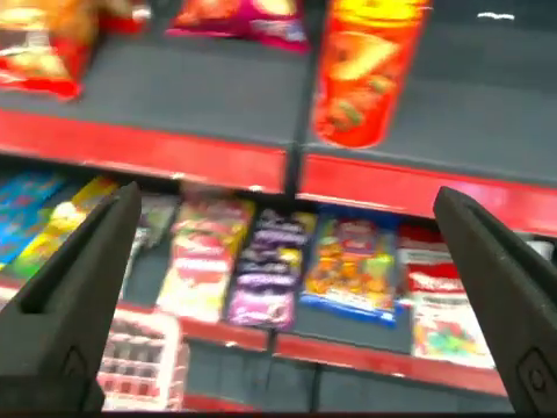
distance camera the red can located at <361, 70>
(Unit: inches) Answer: I'd estimate 11 inches.
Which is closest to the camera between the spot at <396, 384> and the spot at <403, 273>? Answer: That's the spot at <403, 273>.
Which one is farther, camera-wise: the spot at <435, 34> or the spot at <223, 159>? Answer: The spot at <435, 34>, I'd say.
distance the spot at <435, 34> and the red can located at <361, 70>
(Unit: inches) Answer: Best guess: 11 inches.
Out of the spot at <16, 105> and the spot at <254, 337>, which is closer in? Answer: The nearer one is the spot at <16, 105>.
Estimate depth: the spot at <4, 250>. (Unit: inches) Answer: That's 28 inches.
